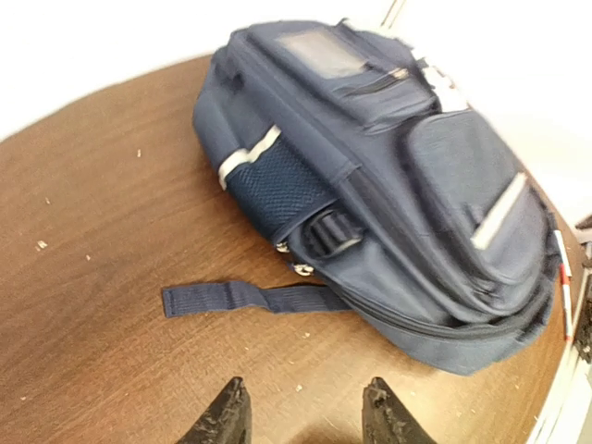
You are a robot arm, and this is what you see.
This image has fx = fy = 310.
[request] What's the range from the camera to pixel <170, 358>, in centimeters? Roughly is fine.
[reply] about 22 cm
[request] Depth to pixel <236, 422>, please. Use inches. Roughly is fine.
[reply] about 3 in
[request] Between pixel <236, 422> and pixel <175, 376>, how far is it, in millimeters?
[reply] about 178 mm
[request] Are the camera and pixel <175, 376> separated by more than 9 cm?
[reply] yes
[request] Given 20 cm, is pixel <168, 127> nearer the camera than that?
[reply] no
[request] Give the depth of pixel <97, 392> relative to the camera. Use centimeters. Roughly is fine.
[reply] about 19 cm
